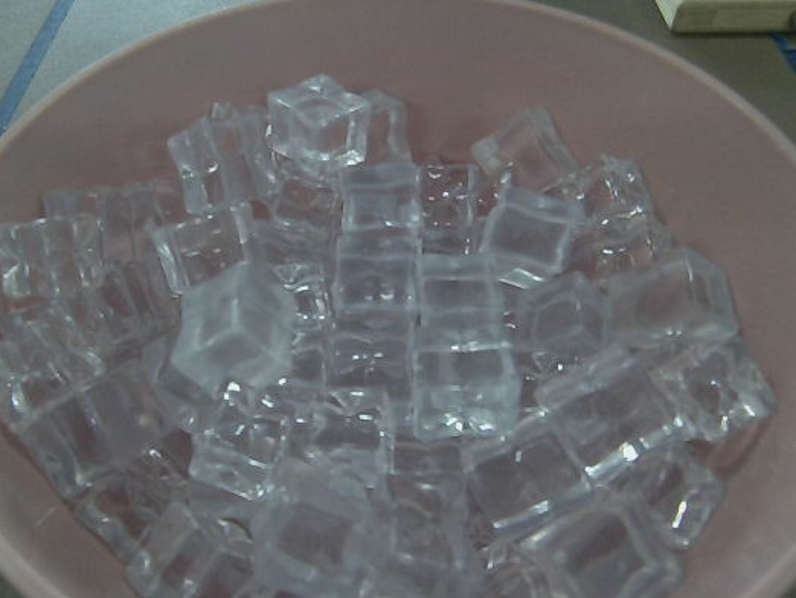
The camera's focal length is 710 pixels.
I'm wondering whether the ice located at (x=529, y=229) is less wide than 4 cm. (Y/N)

Y

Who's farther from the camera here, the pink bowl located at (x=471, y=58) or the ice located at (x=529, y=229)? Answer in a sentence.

The farther one is the pink bowl.

